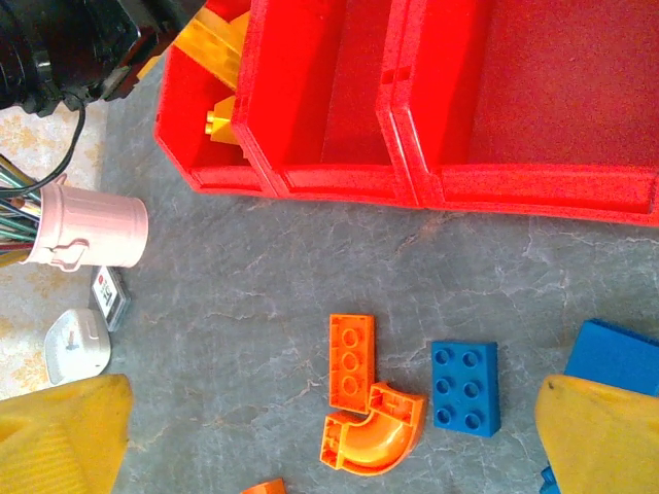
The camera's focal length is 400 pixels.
How far does the flat orange lego located at (351, 357) extend at its longest? Measure in inches. Leave out the unit. Answer: 2.6
So how far away from us is the flat orange lego located at (351, 357) in this picture? Measure in inches. Leave out the unit. Answer: 11.0
